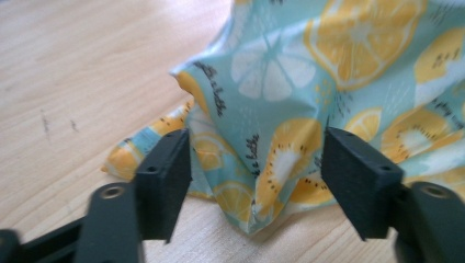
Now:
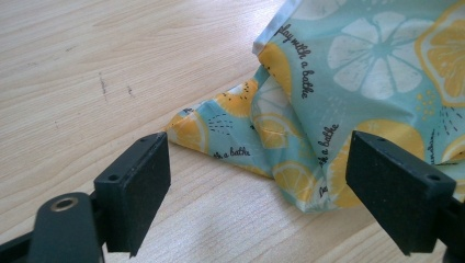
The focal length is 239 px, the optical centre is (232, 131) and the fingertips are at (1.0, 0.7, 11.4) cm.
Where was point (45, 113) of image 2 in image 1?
out of view
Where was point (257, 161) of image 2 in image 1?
[201, 185]
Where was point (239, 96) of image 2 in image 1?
[179, 119]
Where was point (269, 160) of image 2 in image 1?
[209, 183]
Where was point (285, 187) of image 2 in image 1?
[227, 210]
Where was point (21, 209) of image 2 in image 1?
out of view
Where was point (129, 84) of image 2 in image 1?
[73, 118]
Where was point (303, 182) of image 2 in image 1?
[244, 201]
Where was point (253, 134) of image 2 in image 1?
[195, 157]
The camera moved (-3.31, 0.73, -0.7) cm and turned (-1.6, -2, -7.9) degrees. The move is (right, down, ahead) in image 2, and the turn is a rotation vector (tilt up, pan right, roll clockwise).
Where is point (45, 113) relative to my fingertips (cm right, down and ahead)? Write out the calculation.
Same point in image 1: out of view, so can't triangulate
Depth ≈ 20.0 cm
Right of the camera ≈ -15.9 cm
Down from the camera ≈ -1.6 cm
From the fingertips = (right, down, depth) - fingertips = (-15.9, -1.6, 20.0) - (1.0, 0.7, 11.4) = (-16.9, -2.3, 8.6) cm
Would closing now pinch that exact spot? no
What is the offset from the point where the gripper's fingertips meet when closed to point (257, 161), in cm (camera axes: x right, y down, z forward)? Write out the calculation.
Same point in image 1: (201, 185)
Lens distortion: small
Corrected for the turn = (201, 185) rotated by (1.6, 2, 7.9) degrees = (203, 174)
Disparity in x = 203 - 257 = -54 px
Pixels from centre = 203 - 232 = -29 px
Depth = (focal length × move right - pixels from centre × move ahead) / disparity = (239 × (-3.31) - (-29) × (-0.7)) / (-54) = (-791.09 - 20.3) / (-54) = -811.39 / (-54) = 15.0 cm
Right of the camera = (x - centre x) × depth / focal length = (257 - 232) × 15.0 / 239 = 1.6 cm
Down from the camera = (y - centre y) × depth / focal length = (161 - 131) × 15.0 / 239 = 1.9 cm
From the fingertips = (right, down, depth) - fingertips = (1.6, 1.9, 15.0) - (1.0, 0.7, 11.4) = (0.6, 1.2, 3.6) cm
Would closing now pinch that exact spot? no
